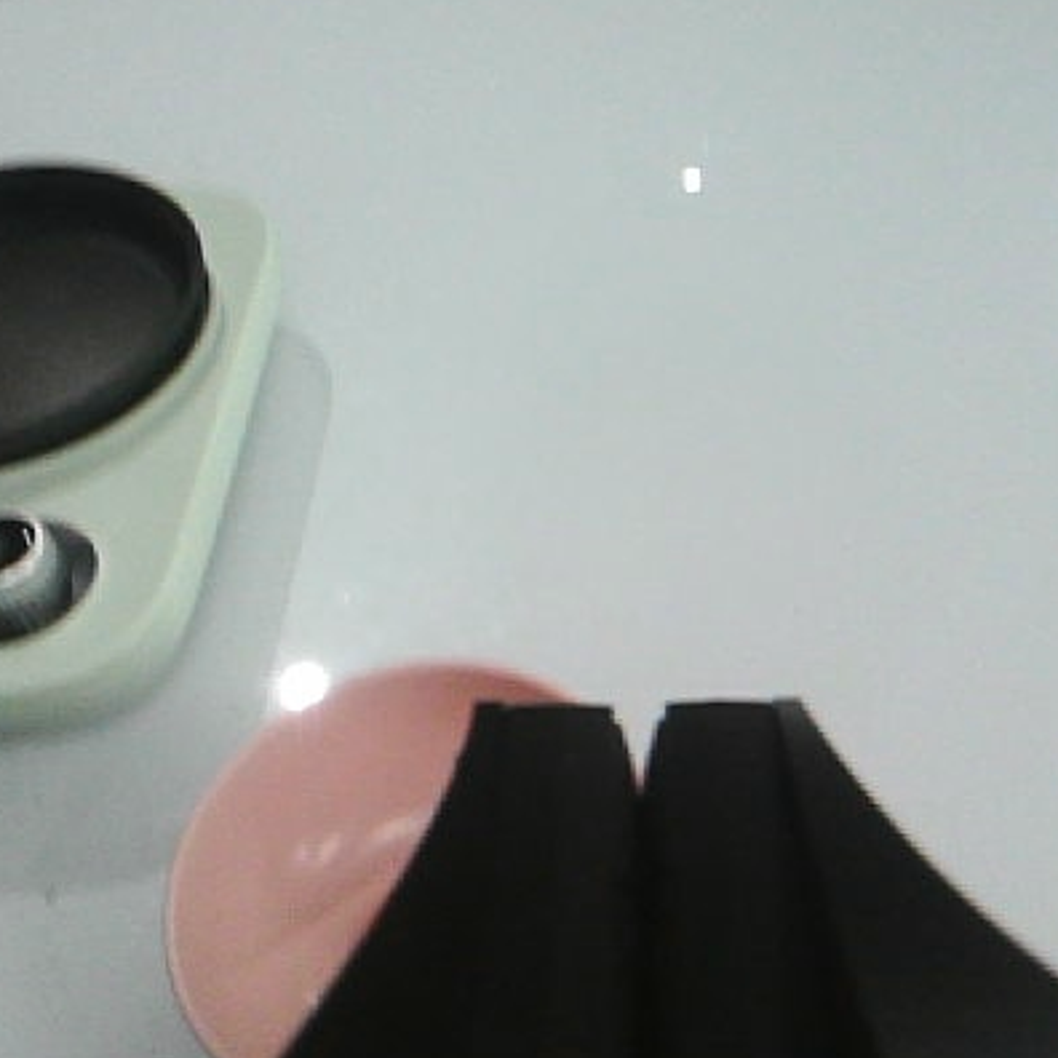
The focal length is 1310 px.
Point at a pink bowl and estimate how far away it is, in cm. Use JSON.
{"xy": [305, 834], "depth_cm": 40.4}
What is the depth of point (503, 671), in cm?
40.5
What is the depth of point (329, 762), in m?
0.406
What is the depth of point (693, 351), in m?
0.582
